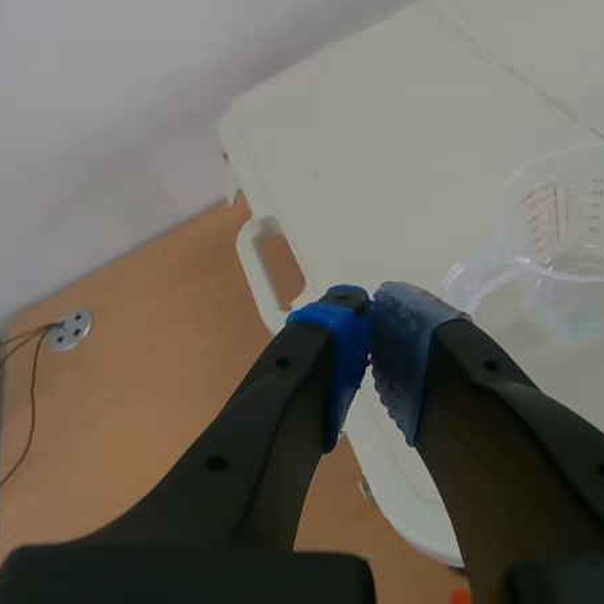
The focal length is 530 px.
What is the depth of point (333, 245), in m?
0.43
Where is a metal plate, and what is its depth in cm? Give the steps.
Position in the image: (65, 337)
Edges: (53, 347), (89, 311)
Apparent span = √((89 − 53)² + (347 − 311)²) = 51 px
True span ≈ 7.4 cm
Depth = focal length × true span / apparent span = 530 × 7.4 / 51 = 76.9 cm
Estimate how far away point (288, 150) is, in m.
0.52
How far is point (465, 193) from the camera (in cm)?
41.8
